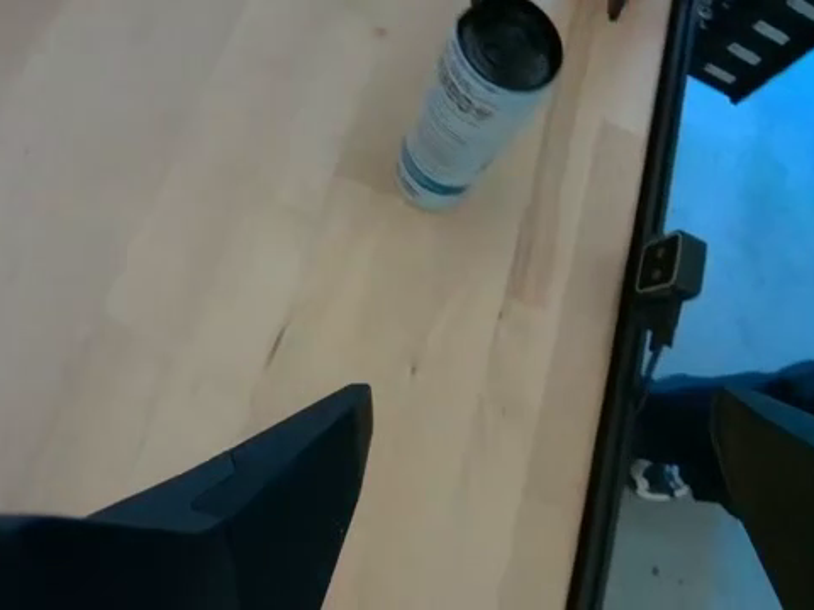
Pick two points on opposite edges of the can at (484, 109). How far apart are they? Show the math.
Actual size ≈ 5.0 cm
Endpoints: (434, 79), (517, 130)
Apparent size = √((517 - 434)² + (130 - 79)²) = 97 px
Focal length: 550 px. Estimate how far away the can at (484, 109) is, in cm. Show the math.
Depth = focal length · actual size / apparent size = 550 · 5.0 / 97 = 28.4 cm
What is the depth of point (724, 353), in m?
1.498
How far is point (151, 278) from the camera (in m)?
0.329
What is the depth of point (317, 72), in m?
0.391
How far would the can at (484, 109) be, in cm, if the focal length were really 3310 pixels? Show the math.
Depth = focal length · actual size / apparent size = 3310 · 5.0 / 97 = 170.6 cm
